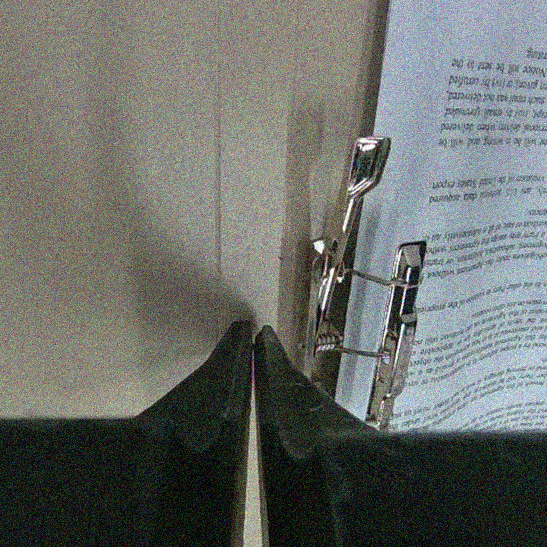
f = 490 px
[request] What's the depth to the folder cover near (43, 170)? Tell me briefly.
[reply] 11 cm from the camera.
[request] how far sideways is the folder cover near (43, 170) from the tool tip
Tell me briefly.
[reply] Roughly 5 cm to the left.
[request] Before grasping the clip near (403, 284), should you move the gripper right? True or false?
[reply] True
